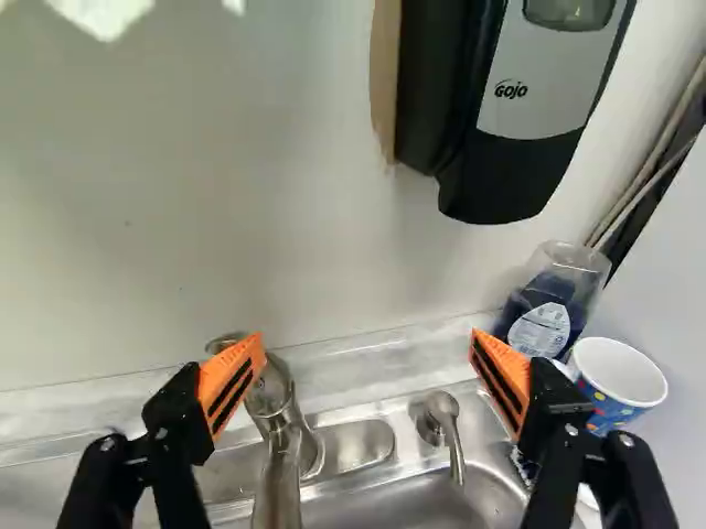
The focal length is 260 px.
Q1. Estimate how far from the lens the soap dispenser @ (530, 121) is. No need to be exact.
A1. Roughly 16 centimeters

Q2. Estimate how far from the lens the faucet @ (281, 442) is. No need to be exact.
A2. Roughly 23 centimeters

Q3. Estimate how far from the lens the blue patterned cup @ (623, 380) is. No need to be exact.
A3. Roughly 28 centimeters

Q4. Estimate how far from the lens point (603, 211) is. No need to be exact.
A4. Roughly 33 centimeters

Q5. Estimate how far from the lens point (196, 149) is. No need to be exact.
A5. Roughly 21 centimeters

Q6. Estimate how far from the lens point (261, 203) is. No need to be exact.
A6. Roughly 25 centimeters

